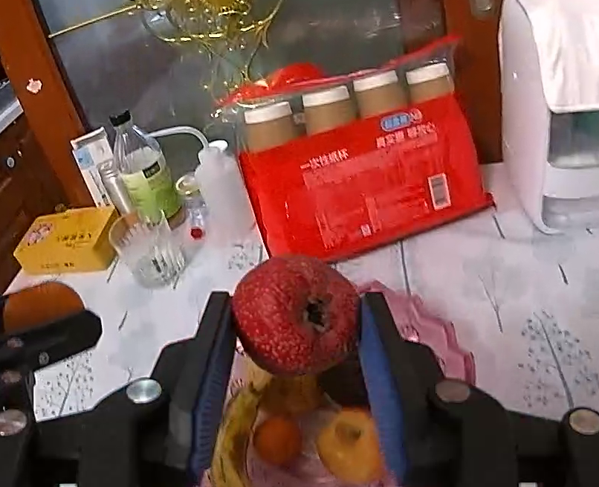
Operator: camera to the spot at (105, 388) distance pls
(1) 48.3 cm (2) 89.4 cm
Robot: (1)
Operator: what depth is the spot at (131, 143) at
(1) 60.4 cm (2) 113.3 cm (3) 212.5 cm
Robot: (1)
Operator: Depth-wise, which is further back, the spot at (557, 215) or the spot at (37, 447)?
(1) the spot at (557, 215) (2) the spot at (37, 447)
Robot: (1)
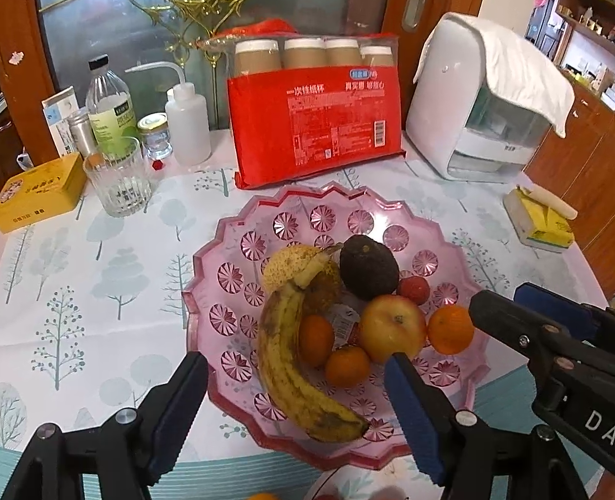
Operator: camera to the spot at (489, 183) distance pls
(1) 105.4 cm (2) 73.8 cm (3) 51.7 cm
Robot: (3)
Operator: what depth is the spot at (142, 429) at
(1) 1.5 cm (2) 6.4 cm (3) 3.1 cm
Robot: (2)
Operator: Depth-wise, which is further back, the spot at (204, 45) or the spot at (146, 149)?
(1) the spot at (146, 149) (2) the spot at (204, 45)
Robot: (1)
